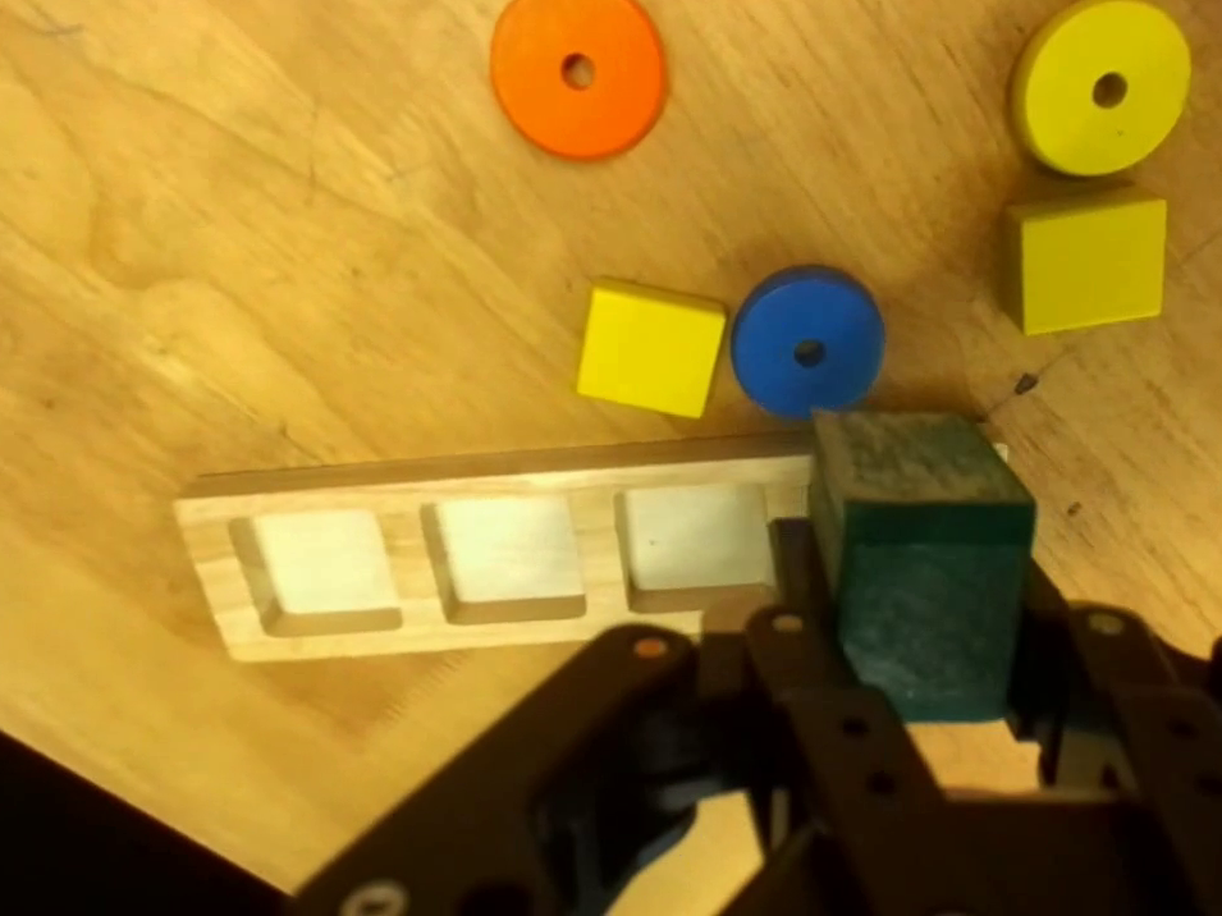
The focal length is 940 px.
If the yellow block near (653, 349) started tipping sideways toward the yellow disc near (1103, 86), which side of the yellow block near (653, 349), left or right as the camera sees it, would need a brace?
right

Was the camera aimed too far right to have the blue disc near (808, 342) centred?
no

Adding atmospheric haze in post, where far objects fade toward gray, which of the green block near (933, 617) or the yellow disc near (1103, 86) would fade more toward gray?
the yellow disc

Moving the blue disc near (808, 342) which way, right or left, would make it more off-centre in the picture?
right

